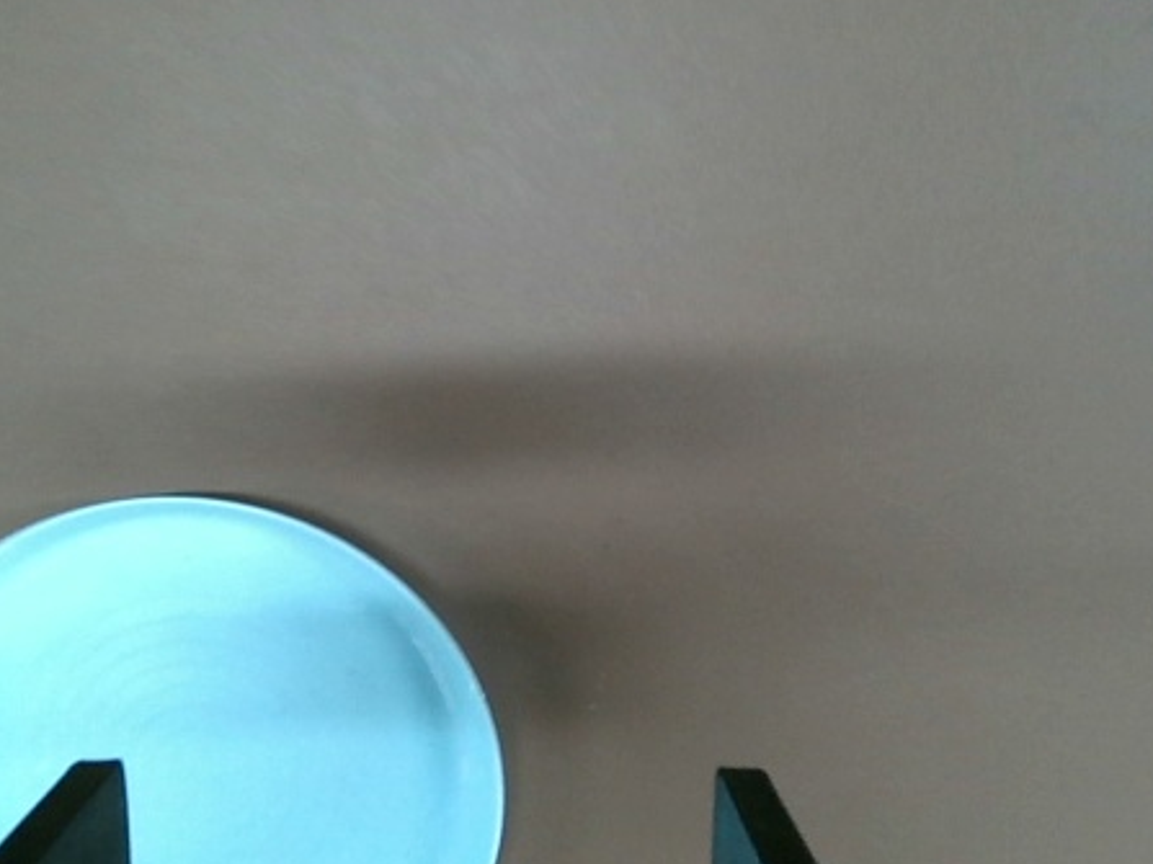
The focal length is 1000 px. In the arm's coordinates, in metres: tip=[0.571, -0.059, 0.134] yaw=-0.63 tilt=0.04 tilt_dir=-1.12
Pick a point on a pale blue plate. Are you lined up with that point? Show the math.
Pale blue plate: pixel (179, 762)
Where the gripper would land: (441, 569)
Offset right in the picture ≈ -0.081 m
Offset up in the picture ≈ -0.059 m
Picture right, in the arm's axes = (cos(yaw), sin(yaw)) = (cos(-0.63), sin(-0.63)) = (0.808, -0.589)
Picture up, in the arm's axes = (-sin(yaw), cos(yaw)) = (0.589, 0.808)
Move = offset right × picture right + offset up × picture up = -0.081 × (0.808, -0.589) + (-0.059) × (0.589, 0.808) = (-0.100, 0.000) m
New position = tip + move = (0.571, -0.059) + (-0.100, 0.000) = (0.471, -0.059) m
Distance to move = √((-0.100)² + 0.000²) = 0.100 m
Lined up (within 0.02 m)? 0.100 ≥ 0.02, so no
